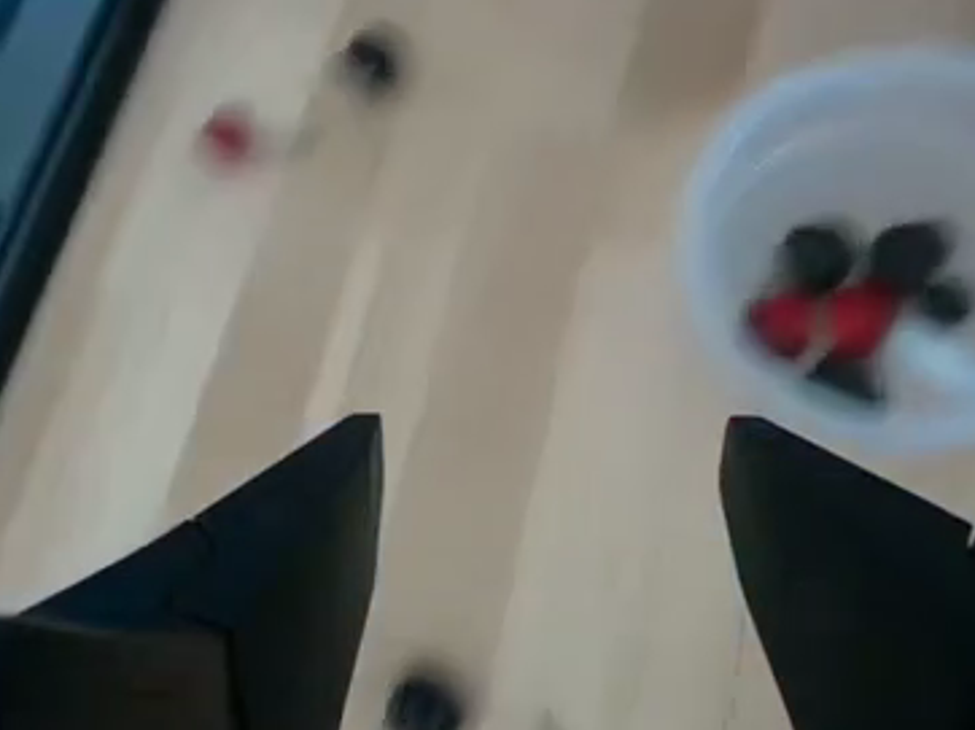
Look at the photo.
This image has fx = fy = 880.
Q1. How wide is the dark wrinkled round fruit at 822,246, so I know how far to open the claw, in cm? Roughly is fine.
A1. Roughly 2 centimeters

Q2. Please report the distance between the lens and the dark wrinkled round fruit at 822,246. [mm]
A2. Roughly 282 millimeters

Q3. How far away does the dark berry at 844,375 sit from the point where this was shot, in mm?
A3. Roughly 281 millimeters

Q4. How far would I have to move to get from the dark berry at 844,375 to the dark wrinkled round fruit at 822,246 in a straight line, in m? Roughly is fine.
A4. Roughly 0.04 meters

